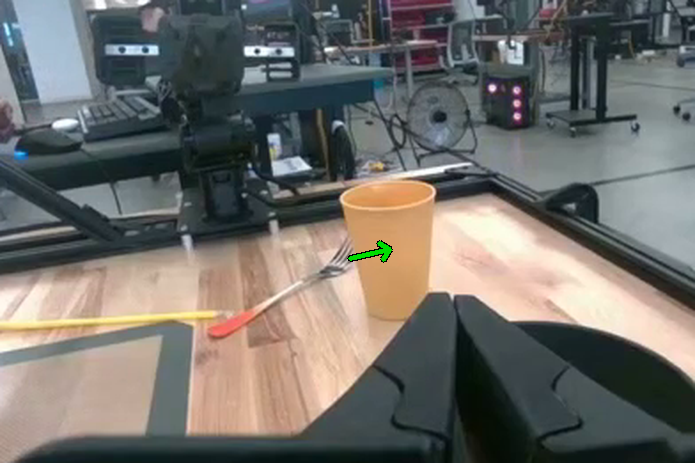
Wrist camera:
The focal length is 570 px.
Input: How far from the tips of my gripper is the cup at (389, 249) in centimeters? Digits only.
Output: 36.7
